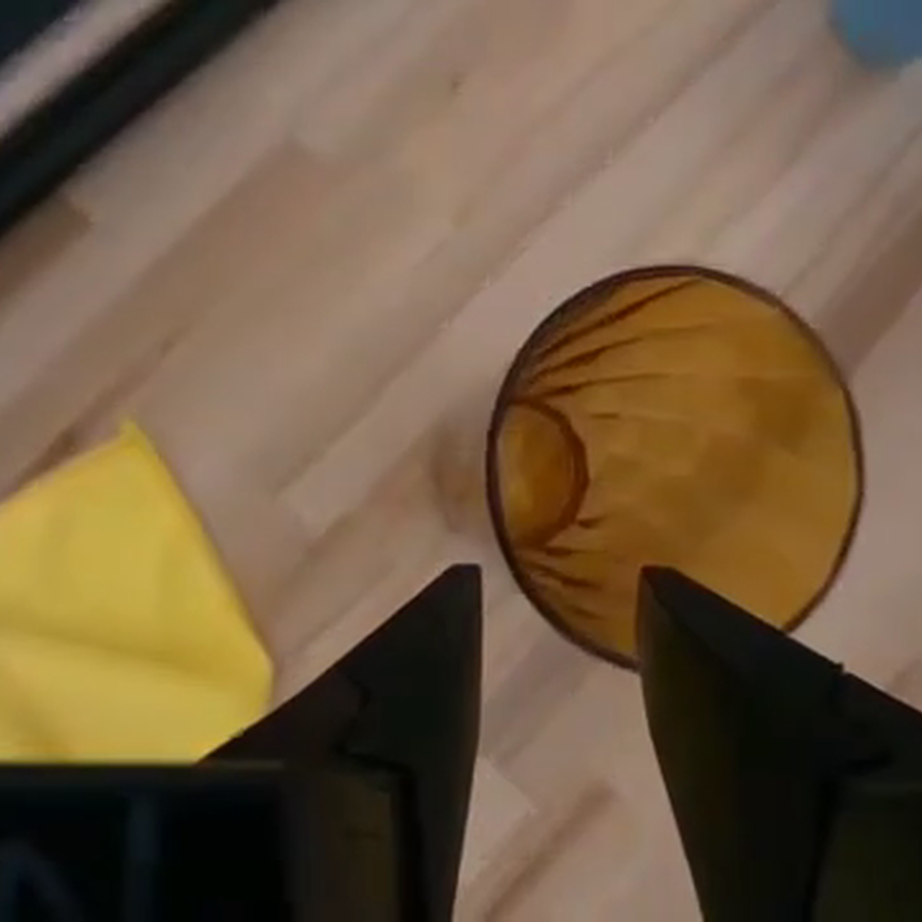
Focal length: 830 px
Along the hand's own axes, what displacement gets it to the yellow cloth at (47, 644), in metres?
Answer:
0.164 meters left, 0.097 meters down and 0.148 meters forward
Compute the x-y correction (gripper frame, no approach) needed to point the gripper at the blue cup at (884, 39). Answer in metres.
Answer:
0.161 meters right and 0.110 meters up
